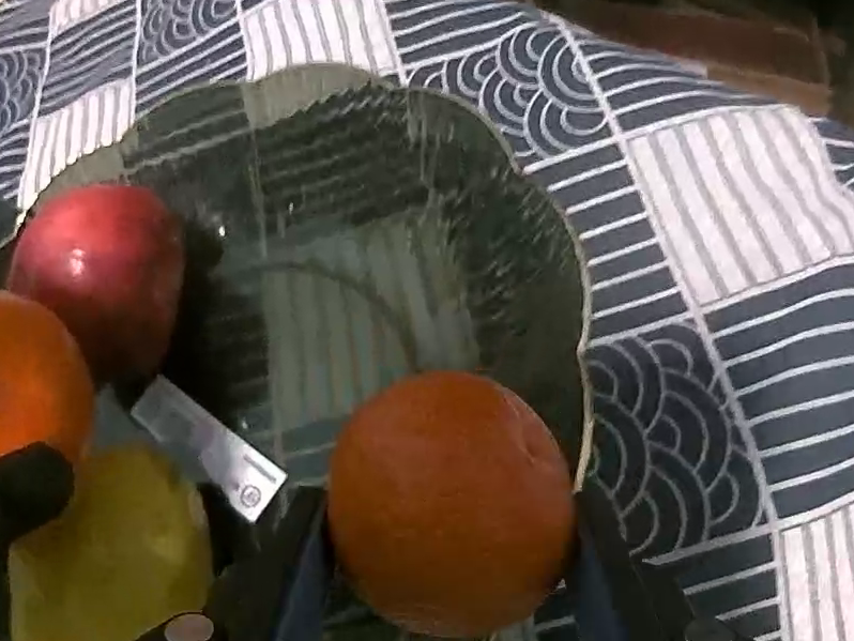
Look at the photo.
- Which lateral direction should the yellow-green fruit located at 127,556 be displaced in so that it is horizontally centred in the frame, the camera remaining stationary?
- Right.
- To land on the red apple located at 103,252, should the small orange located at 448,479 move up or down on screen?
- Up.
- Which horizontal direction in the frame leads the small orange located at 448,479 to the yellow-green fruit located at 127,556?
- Left.
